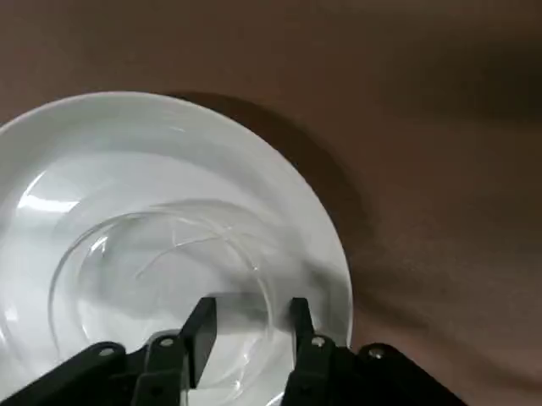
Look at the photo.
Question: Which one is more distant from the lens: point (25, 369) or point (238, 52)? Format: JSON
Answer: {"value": "point (25, 369)"}

